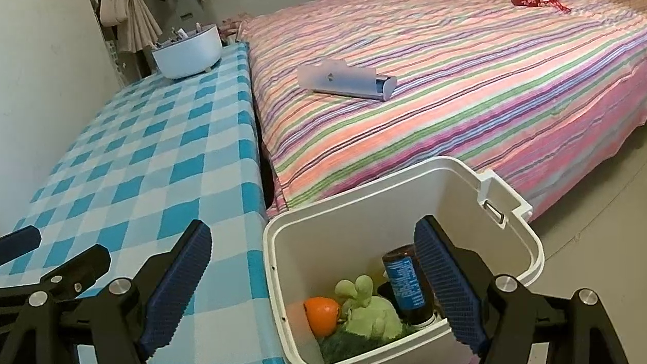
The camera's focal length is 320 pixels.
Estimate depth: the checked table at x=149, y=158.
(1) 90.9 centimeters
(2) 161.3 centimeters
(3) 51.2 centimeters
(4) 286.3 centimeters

(3) 51.2 centimeters

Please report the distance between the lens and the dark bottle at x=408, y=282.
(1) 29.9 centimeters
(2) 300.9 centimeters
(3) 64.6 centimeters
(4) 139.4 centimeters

(1) 29.9 centimeters

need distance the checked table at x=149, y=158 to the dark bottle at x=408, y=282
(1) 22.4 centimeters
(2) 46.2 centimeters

(2) 46.2 centimeters

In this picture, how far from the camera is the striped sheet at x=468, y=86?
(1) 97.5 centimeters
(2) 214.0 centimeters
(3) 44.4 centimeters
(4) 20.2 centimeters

(3) 44.4 centimeters

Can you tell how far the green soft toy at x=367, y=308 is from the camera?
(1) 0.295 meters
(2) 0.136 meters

(1) 0.295 meters

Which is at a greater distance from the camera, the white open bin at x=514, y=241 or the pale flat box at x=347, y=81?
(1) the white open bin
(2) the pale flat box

(2) the pale flat box

